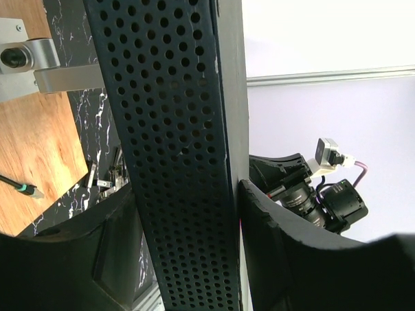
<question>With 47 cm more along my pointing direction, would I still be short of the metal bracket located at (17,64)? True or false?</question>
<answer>false</answer>
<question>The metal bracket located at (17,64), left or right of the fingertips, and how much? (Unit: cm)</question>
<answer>21.6 cm left</answer>
